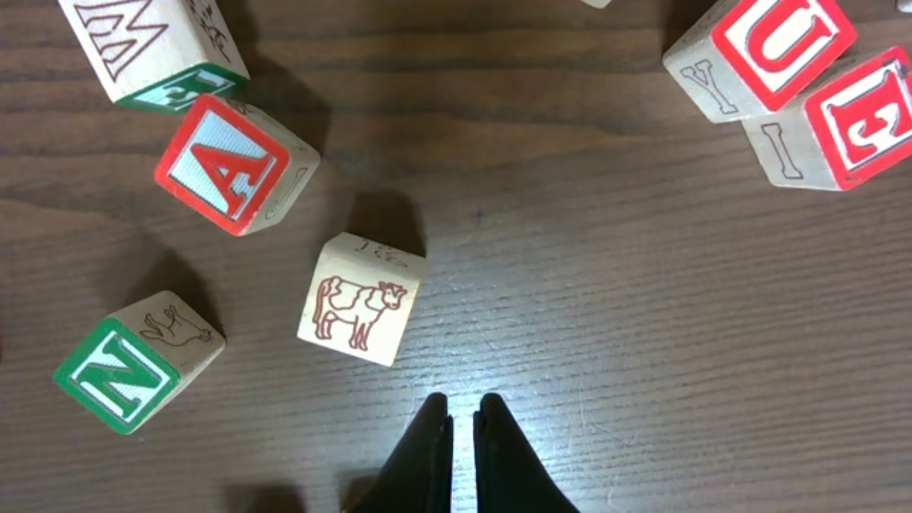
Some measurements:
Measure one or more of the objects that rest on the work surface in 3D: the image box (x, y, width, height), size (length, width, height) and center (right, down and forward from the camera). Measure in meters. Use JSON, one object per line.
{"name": "wooden alphabet block", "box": [155, 95, 166, 142], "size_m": [0.032, 0.032, 0.031], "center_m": [-0.062, -0.028, 0.142]}
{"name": "wooden alphabet block", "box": [298, 234, 128, 132], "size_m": [0.032, 0.030, 0.031], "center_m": [-0.028, 0.011, 0.150]}
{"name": "wooden alphabet block", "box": [54, 291, 171, 144], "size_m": [0.033, 0.030, 0.030], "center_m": [-0.101, 0.033, 0.155]}

